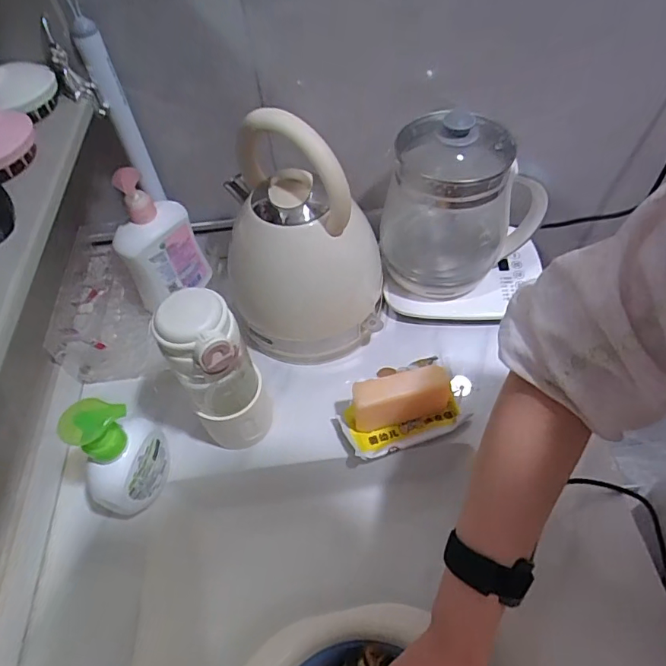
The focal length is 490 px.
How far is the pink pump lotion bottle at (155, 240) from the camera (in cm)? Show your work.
Edge pixels: (119, 168), (180, 289)
Real span ≈ 16.3 cm
Span in the image = √((180 − 119)² + (289 − 168)²) = 136 px
Depth = focal length × real span / span in the image = 490 × 16.3 / 136 = 58.7 cm
